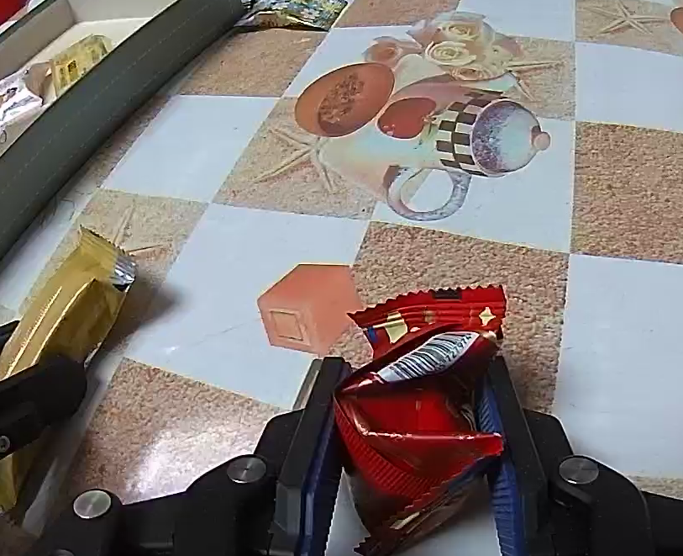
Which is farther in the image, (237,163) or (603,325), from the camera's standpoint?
(237,163)

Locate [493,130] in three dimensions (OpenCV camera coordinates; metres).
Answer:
(0.055, -0.054, 0.178)

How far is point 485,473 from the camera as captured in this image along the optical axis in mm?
93

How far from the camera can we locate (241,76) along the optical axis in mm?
234

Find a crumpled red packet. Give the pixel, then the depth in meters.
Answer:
[422, 405], 0.097 meters

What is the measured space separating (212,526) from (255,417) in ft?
0.211

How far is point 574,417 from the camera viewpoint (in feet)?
0.374

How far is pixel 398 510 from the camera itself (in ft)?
0.317

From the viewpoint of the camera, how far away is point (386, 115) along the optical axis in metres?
0.193

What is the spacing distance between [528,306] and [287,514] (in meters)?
0.090

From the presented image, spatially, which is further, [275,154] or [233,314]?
[275,154]

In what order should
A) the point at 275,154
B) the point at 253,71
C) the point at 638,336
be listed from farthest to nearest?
the point at 253,71 > the point at 275,154 > the point at 638,336

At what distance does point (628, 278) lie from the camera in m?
0.132

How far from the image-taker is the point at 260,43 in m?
0.254

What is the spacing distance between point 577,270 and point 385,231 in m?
0.060

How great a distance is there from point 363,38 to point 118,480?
0.216 m

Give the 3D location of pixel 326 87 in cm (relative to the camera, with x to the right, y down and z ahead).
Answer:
(-0.8, -8.2, 21.4)

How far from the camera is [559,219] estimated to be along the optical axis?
150mm
